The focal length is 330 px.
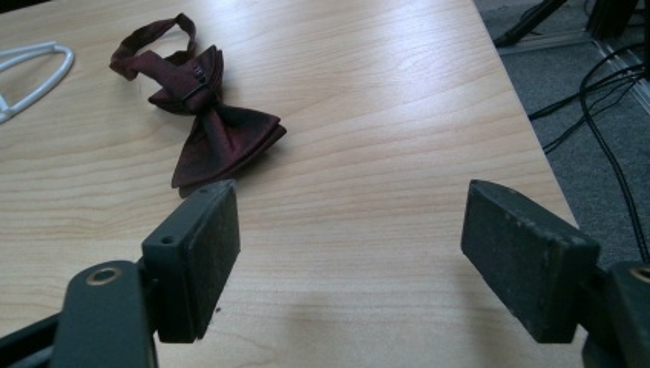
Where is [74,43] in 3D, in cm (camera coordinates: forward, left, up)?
(35.0, 26.4, 14.8)

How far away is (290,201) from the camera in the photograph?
0.152 m

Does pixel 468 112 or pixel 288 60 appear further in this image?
pixel 288 60

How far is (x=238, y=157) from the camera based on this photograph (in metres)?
0.158

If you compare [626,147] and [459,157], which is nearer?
[459,157]

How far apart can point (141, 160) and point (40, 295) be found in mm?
82

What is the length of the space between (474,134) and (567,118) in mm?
1145

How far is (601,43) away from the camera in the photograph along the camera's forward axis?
46.87 inches

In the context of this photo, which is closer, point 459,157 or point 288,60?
point 459,157

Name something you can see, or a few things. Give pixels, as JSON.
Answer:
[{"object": "bow tie", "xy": [203, 108]}]

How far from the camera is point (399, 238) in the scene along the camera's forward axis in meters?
0.129

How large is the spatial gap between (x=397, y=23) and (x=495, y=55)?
7.1cm

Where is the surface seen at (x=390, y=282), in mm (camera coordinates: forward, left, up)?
(119, -24, -36)

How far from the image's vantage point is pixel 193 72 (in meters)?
0.182

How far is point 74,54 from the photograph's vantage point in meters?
0.328

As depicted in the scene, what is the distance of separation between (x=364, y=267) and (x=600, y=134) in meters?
1.180

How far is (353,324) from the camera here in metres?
0.114

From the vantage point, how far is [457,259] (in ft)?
0.390
